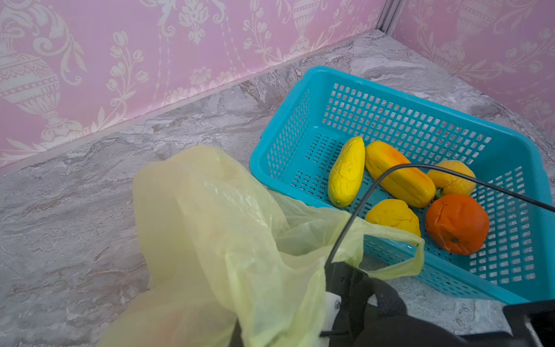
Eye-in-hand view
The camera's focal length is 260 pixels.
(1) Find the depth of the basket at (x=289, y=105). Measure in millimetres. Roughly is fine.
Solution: Looks like 408mm.
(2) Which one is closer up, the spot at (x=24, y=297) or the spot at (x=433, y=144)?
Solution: Going with the spot at (x=24, y=297).
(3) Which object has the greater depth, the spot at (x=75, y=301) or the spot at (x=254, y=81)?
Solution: The spot at (x=254, y=81), it's more distant.
